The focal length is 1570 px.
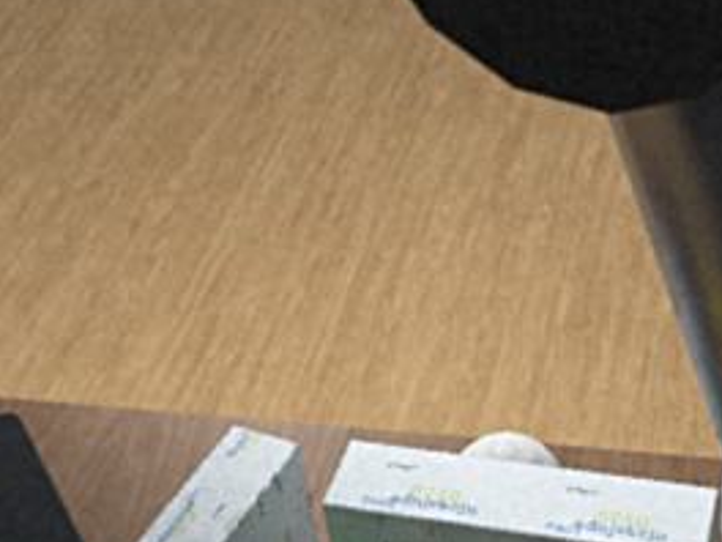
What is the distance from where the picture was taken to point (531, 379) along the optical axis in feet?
6.541

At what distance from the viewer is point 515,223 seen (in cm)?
226.6

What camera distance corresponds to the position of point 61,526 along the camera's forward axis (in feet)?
2.593

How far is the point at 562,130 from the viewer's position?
96.36 inches

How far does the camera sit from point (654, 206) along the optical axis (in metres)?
0.304

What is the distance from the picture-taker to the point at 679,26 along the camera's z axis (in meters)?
0.253

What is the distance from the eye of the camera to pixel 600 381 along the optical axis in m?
1.974

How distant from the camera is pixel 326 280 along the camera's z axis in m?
2.209
